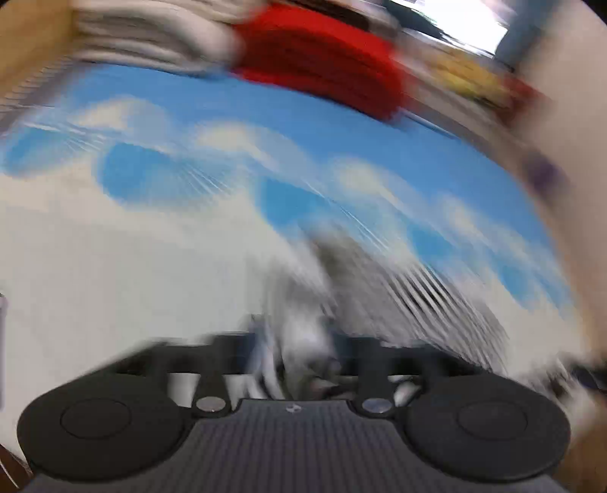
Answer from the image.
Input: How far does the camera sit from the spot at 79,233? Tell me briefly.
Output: Looks like 0.324 meters.
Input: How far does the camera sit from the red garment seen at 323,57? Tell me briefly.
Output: Looks like 0.695 meters.
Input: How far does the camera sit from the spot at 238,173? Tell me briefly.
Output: Looks like 0.478 meters.
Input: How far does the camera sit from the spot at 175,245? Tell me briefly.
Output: Looks like 0.364 meters.
